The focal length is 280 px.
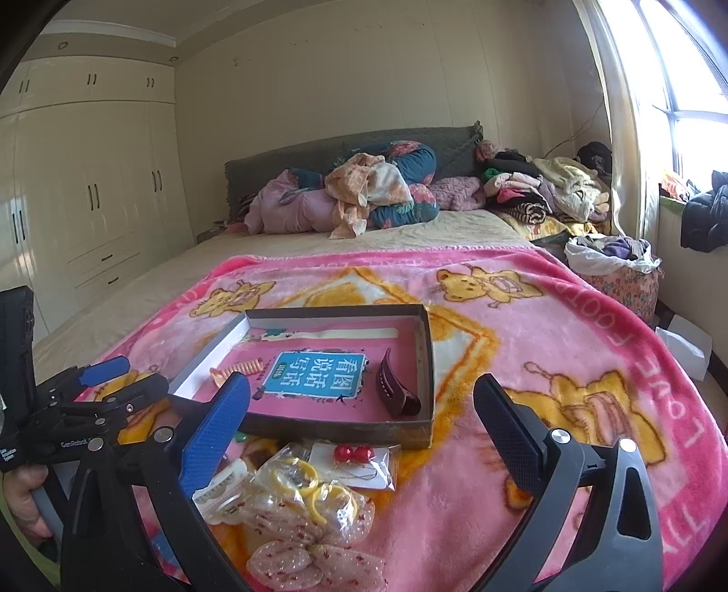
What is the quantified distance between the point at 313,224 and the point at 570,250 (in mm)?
1318

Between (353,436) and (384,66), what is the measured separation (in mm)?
2572

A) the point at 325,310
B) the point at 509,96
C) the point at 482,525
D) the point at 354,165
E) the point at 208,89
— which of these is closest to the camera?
the point at 482,525

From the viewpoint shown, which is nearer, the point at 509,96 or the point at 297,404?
the point at 297,404

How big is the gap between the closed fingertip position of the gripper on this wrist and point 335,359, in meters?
0.236

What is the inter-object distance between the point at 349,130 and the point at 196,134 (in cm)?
166.5

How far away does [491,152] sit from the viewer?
1618mm

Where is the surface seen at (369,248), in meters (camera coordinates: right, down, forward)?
(0.028, -0.170, 0.943)

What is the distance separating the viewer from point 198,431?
0.069 meters

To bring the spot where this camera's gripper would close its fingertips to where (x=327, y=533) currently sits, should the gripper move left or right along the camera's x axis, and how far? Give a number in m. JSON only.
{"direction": "left", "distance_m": 0.025}

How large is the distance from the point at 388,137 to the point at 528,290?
1893 mm

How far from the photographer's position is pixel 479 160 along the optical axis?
5.581ft

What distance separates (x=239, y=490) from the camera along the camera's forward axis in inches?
6.79

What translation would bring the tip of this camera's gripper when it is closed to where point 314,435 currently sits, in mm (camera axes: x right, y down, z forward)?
(-43, 86, 99)

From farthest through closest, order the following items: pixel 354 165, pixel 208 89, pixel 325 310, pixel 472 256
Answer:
pixel 208 89 > pixel 354 165 > pixel 472 256 > pixel 325 310

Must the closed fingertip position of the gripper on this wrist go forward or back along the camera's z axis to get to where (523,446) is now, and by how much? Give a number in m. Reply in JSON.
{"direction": "back", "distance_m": 0.064}

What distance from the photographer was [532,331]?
357 mm

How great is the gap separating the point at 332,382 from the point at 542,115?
105.00 inches

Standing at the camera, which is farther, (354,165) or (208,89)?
(208,89)

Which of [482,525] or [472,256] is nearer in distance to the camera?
[482,525]

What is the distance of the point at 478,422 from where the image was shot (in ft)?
0.762

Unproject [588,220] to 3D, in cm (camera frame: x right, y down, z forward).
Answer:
(133.4, -45.9, 118.6)

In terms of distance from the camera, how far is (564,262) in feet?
3.909

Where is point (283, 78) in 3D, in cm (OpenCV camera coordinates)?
(-70.5, -199.9, 188.1)

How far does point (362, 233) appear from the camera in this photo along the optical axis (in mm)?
1190

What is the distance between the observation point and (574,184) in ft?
3.836

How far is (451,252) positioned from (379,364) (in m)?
0.504
